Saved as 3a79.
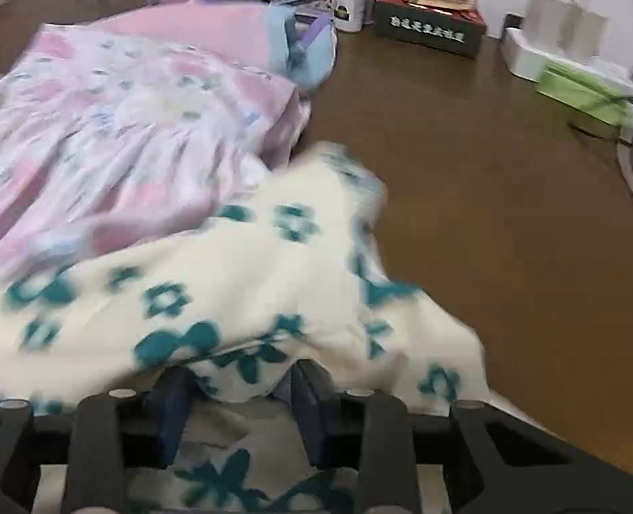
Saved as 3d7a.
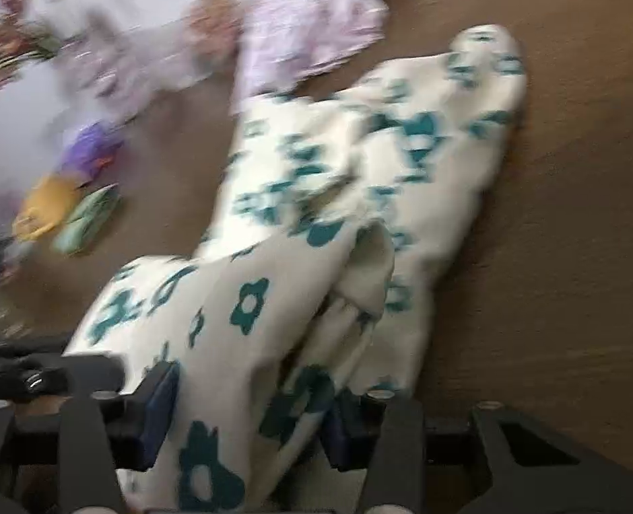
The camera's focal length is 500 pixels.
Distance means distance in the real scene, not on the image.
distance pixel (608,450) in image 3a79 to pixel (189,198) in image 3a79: 0.206 m.
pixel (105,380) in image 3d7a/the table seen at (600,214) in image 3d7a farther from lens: Pixel (105,380) in image 3d7a.
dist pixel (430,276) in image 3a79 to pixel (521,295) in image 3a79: 0.048 m.
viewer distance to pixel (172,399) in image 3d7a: 0.126 m.
